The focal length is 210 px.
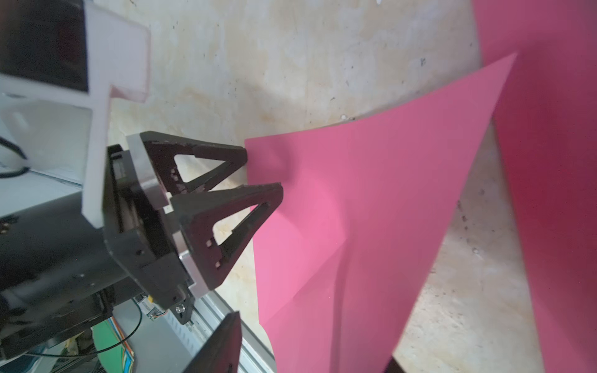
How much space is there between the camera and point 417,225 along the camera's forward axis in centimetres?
13.6

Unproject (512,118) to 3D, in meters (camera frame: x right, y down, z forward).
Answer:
(0.109, -0.037, 0.104)

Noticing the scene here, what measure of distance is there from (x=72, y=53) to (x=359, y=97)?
0.468 feet

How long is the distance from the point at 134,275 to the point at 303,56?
17.3cm

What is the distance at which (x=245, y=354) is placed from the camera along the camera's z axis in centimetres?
25.9

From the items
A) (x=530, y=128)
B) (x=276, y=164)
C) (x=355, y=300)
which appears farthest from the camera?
(x=276, y=164)

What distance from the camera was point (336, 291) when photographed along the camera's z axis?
175 millimetres

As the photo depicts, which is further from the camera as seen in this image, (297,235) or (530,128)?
(297,235)

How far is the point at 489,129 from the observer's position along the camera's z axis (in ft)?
0.36

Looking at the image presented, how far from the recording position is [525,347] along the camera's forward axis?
11.8 cm

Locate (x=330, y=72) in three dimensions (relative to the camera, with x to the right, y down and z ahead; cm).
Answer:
(2.6, -8.3, 14.9)

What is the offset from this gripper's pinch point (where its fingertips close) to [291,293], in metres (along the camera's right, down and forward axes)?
(-0.003, 0.038, 0.111)

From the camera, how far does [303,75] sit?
0.525 ft

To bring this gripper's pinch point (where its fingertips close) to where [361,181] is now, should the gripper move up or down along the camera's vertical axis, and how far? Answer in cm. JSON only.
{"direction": "up", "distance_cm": 6.1}

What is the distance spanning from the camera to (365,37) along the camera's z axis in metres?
0.13

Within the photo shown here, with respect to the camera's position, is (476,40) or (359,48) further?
(359,48)

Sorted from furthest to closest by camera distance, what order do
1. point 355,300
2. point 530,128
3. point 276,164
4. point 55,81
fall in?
1. point 276,164
2. point 355,300
3. point 530,128
4. point 55,81

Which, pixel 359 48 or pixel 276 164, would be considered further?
pixel 276 164

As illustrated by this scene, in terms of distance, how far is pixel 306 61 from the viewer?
157mm

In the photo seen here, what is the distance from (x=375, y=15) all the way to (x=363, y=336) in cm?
20.5

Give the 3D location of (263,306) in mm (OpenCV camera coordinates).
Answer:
(-34, 113, 232)

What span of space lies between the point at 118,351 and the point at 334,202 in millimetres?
660

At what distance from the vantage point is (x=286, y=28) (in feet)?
0.53

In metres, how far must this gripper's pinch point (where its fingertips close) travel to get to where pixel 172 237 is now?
0.08

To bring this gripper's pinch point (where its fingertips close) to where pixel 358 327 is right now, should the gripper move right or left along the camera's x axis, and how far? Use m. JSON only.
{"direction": "right", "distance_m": 0.050}

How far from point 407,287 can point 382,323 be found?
0.03m

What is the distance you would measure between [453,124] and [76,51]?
0.577 ft
